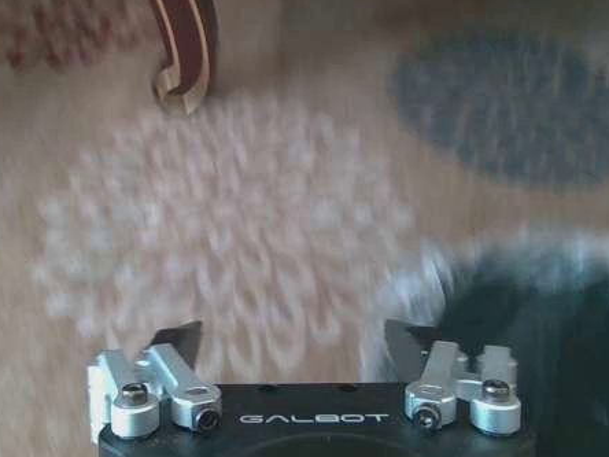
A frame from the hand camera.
* **pixel (242, 137) to pixel (291, 255) dist (cm):** 20
* **pixel (246, 37) compared to pixel (291, 255), nearer:** pixel (291, 255)
* **distance from camera to pixel (45, 372) (cm):** 51
* **pixel (450, 43) observed depth (cm):** 87
* **depth at pixel (242, 137) (cm):** 72
